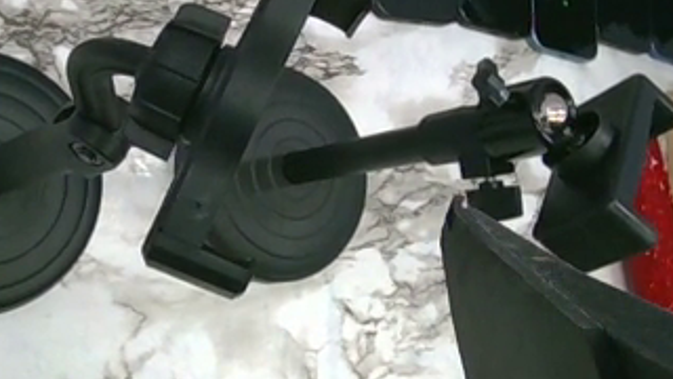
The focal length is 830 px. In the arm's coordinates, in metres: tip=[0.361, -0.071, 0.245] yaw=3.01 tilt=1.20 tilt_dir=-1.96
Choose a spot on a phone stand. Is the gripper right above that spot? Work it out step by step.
Phone stand: at (196, 135)
Going straight down, the gripper lands at: (161, 237)
Gap right in the picture ≈ 0.006 m
Gap up in the picture ≈ 0.021 m
Picture right, in the arm's axes = (cos(yaw), sin(yaw)) = (cos(3.01), sin(3.01)) = (-0.991, 0.131)
Picture up, in the arm's axes = (-sin(yaw), cos(yaw)) = (-0.131, -0.991)
Move = gap right * picture right + gap up * picture up = 0.006 * (-0.991, 0.131) + 0.021 * (-0.131, -0.991) = (-0.009, -0.020) m
New position = tip + move = (0.361, -0.071) + (-0.009, -0.020) = (0.352, -0.091) m
Distance to move = sqrt((-0.009)^2 + (-0.020)^2) = 0.022 m
Lined up (within 0.02 m)? 0.022 >= 0.02, so no
